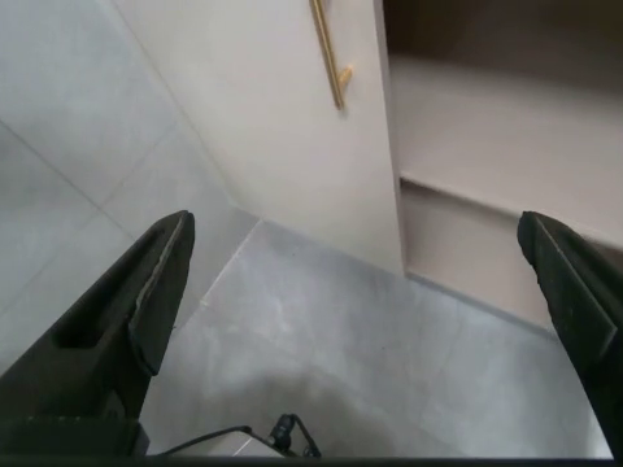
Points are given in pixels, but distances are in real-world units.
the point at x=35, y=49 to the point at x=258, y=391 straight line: 70.6 cm
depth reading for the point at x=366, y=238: 76.0 cm
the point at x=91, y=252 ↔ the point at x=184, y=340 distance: 34.3 cm
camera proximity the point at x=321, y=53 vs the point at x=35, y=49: The point at x=321, y=53
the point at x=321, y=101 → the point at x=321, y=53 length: 7.7 cm
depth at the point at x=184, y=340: 99.5 cm
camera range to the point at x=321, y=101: 49.7 cm
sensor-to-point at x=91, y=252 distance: 74.2 cm
